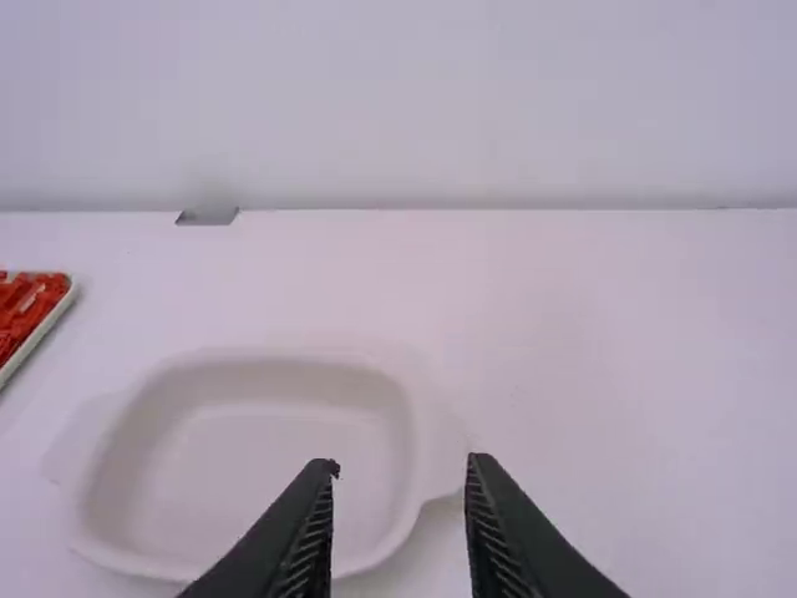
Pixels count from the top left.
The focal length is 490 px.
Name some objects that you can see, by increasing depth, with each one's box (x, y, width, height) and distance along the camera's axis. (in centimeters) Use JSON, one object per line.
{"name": "white baking dish", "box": [45, 341, 422, 241], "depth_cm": 30.6}
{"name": "red and white tray", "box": [0, 270, 77, 117], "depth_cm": 42.0}

